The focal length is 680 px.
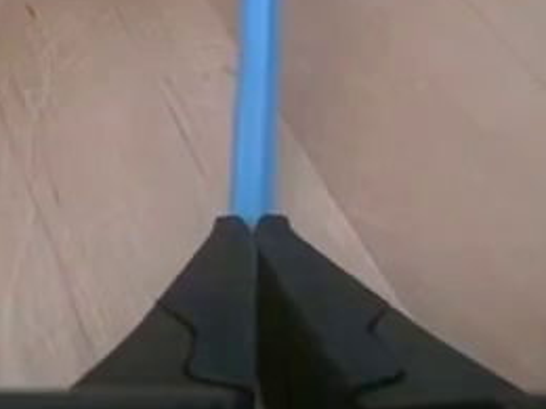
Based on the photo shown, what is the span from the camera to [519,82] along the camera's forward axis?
4.87 inches

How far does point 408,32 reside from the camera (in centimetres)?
12.7

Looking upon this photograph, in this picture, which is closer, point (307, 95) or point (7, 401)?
point (7, 401)

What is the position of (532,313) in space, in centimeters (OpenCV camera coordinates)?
(3.7, 1.6, 10.5)

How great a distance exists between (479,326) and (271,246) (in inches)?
1.32

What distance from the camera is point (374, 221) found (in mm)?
110

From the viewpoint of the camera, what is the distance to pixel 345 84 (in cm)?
12.1

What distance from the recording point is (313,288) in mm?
82

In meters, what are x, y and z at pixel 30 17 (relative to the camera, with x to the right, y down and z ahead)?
(-0.046, -0.036, 0.124)

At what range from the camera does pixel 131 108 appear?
11.7 cm

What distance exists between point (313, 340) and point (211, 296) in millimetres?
13

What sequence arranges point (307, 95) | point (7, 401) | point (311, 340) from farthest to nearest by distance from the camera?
point (307, 95) → point (311, 340) → point (7, 401)

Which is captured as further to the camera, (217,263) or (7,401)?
(217,263)

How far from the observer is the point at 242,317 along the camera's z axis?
7.3 centimetres

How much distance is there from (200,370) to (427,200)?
61mm

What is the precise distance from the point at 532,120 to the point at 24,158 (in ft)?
0.284

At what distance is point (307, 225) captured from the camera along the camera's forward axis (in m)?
0.109

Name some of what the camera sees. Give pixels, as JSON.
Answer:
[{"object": "shaft", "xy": [257, 5]}]
